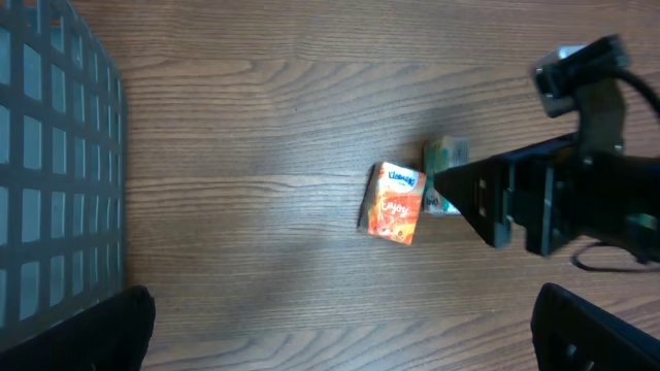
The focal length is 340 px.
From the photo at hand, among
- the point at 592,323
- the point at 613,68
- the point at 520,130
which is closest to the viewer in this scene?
the point at 592,323

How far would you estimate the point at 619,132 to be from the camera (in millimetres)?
226

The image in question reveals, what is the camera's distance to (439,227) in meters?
0.370

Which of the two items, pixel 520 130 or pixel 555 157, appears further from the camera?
pixel 520 130

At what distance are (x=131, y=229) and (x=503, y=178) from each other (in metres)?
0.328

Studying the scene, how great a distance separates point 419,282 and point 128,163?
1.059ft

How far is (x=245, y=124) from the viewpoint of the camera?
346mm

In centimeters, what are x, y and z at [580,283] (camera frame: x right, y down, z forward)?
(29.2, 11.5, 39.1)

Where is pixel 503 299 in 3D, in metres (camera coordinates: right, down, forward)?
(0.194, 0.128, 0.375)

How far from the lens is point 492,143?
1.266 feet

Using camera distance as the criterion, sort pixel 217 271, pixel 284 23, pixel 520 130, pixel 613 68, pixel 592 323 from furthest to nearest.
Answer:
pixel 520 130 > pixel 284 23 > pixel 217 271 > pixel 613 68 > pixel 592 323

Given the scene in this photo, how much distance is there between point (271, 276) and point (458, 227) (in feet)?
0.688

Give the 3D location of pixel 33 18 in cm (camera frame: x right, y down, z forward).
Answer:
(-15.8, -9.0, 17.7)

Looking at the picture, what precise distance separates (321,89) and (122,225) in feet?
0.780

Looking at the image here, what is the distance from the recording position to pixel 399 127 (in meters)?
0.371

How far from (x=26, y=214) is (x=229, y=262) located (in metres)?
0.186

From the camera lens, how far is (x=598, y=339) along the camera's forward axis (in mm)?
71

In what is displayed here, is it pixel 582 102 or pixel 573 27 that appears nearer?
pixel 582 102

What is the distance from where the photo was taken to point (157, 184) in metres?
0.330

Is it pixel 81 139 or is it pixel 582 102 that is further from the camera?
pixel 81 139

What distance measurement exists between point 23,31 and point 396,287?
13.71 inches

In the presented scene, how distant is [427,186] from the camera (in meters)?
0.351

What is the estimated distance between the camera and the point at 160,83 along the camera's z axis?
337mm
